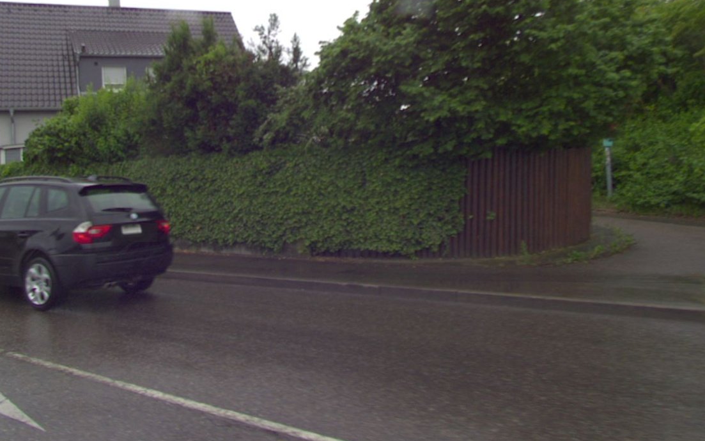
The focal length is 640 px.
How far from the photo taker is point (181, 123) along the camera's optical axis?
12.3 metres

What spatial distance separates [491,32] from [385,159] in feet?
8.33

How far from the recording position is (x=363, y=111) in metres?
10.5

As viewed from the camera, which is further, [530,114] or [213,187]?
[213,187]

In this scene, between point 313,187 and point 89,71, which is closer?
point 313,187

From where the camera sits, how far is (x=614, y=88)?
9733 mm

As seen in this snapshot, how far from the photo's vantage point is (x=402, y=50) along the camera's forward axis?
957 cm

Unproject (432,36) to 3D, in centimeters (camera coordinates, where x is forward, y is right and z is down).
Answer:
(1040, 125, -287)

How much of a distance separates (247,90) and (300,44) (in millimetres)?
1452

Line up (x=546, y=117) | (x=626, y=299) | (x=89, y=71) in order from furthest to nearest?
(x=89, y=71)
(x=546, y=117)
(x=626, y=299)

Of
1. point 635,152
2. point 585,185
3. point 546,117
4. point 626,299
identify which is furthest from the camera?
point 635,152

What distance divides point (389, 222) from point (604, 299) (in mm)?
3852

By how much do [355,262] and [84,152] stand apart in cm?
708

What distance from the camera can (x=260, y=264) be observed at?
37.8 feet

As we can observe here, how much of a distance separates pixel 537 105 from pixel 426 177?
1.98 meters

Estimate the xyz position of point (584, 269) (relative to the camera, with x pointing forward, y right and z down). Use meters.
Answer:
(10.09, 3.33, 0.67)

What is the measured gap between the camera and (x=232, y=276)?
31.6ft

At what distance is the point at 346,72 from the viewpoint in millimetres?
10278

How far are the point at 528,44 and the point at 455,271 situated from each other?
3.52m

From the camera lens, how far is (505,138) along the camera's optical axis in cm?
1010

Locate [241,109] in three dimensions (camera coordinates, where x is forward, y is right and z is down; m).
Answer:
(11.38, -2.01, -1.96)

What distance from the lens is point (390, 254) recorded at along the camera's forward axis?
10925 millimetres

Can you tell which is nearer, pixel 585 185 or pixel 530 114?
pixel 530 114
